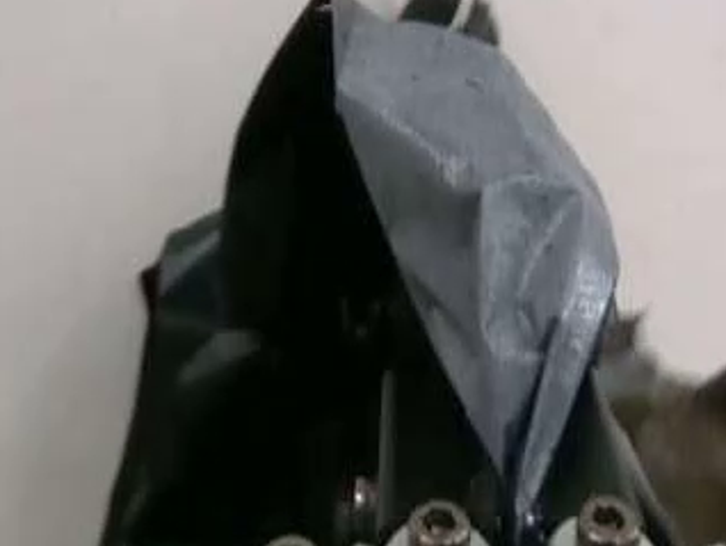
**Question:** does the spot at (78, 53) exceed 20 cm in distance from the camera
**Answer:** Yep

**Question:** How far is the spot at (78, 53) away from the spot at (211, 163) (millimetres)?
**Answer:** 81

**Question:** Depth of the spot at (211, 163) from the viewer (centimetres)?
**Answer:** 43.7

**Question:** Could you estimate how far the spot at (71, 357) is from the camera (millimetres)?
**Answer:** 427

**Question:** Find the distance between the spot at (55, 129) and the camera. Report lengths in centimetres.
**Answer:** 39.9

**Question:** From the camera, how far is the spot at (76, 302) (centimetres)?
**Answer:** 42.2

